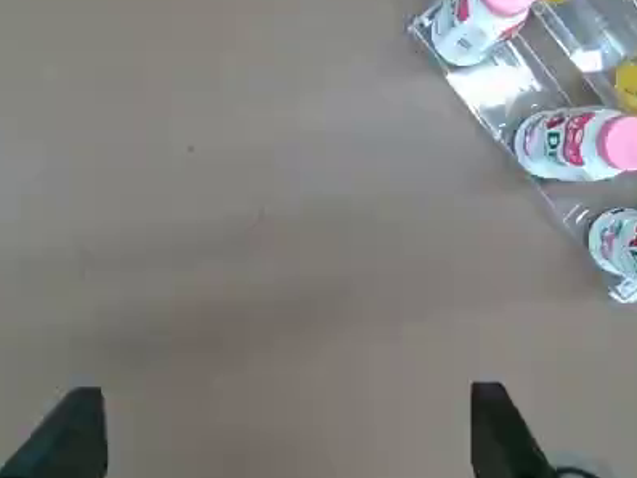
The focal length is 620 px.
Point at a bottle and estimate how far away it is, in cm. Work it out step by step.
Pixel: (580, 143)
Edge pixels: (586, 108), (586, 180)
Apparent size = 180 - 108 = 72 px
Physical size ~ 5.6 cm
Depth = focal length * physical size / apparent size = 620 * 5.6 / 72 = 48.2 cm
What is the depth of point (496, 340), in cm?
63.5
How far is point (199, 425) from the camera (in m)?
0.65
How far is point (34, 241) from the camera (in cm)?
65.0
